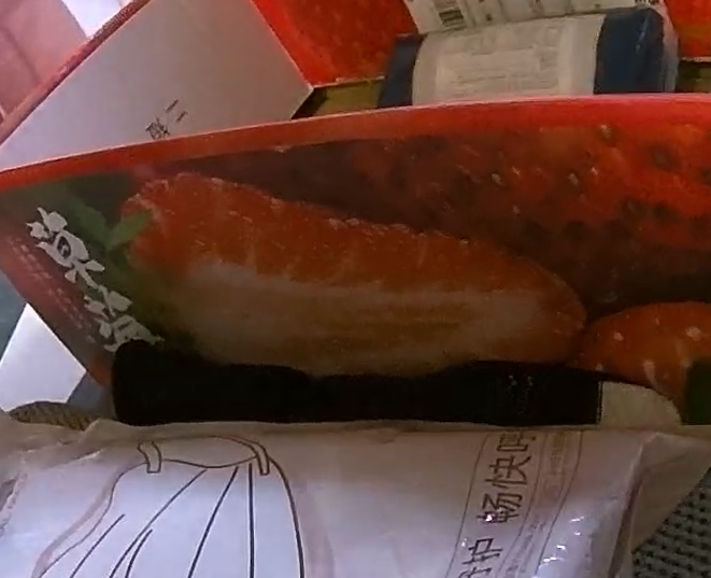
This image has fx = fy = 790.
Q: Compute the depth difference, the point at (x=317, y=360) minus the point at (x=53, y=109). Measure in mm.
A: -67 millimetres
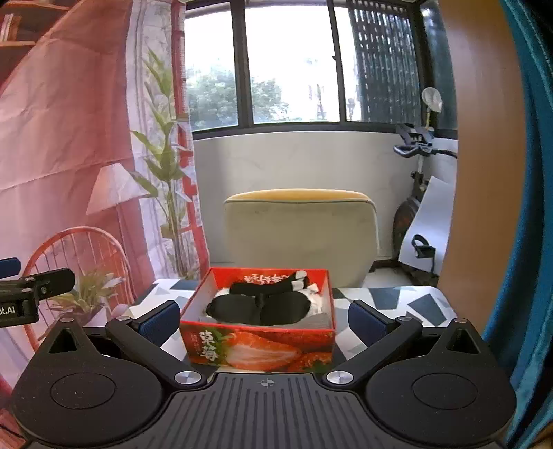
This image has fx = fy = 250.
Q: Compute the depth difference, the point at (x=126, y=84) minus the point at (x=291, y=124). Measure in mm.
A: -1151 millimetres
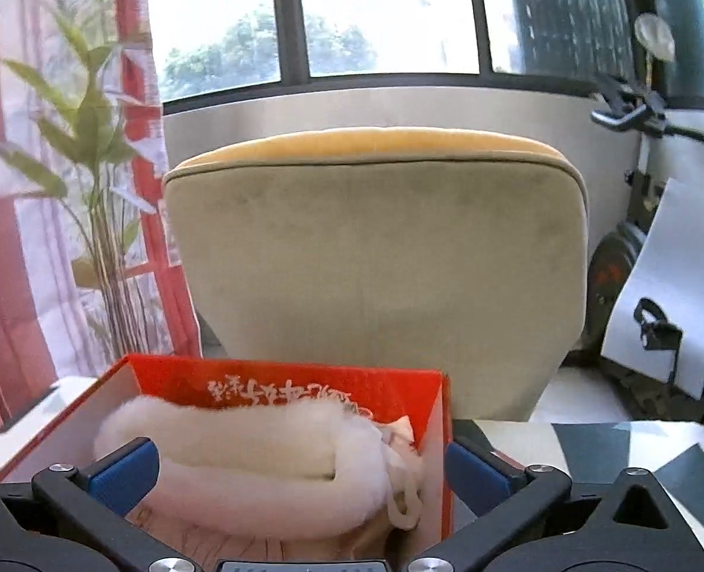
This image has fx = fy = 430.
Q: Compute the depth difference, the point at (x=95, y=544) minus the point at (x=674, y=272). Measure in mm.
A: -864 millimetres
